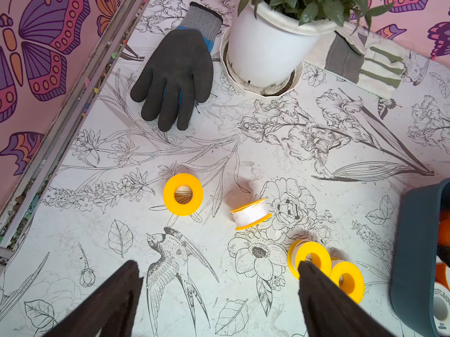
<question>Distance, please: fingertips to the roll at [446, 312]. (in centimeters) A rough figure will do. Number only.</question>
<answer>43</answer>
<question>Align with the glove at [174, 82]: left or right?</question>
<answer>left</answer>
<question>how far ahead of the gripper tips is the glove at [174, 82] along its axis
(in centimeters) A rough figure will do. Number only.</question>
<answer>28</answer>
